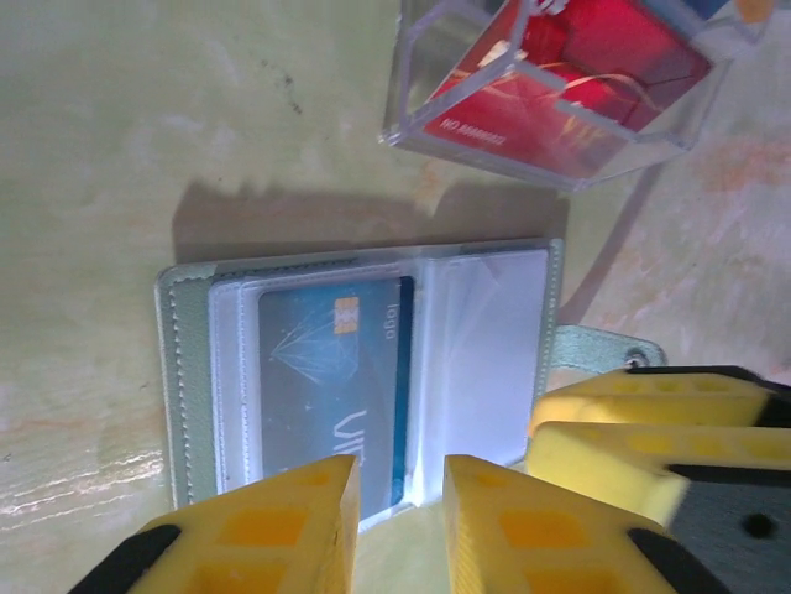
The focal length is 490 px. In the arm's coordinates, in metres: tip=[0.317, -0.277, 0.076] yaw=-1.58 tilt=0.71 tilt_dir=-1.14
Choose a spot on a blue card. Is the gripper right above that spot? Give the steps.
Blue card: pixel (328, 371)
Going straight down, the gripper lands at: (285, 366)
Gap right in the image ≈ 0.013 m
Gap up in the image ≈ -0.005 m
Image right, in the arm's axes = (cos(yaw), sin(yaw)) = (cos(-1.58), sin(-1.58)) = (-0.009, -1.000)
Image up, in the arm's axes = (-sin(yaw), cos(yaw)) = (1.000, -0.009)
Move = gap right * image right + gap up * image up = 0.013 * (-0.009, -1.000) + (-0.005) * (1.000, -0.009) = (-0.005, -0.013) m
Target = tip + move = (0.317, -0.277) + (-0.005, -0.013) = (0.312, -0.290) m
Length of the move = sqrt((-0.005)^2 + (-0.013)^2) = 0.014 m
Lined up (within 0.02 m)? 0.014 < 0.02, so yes
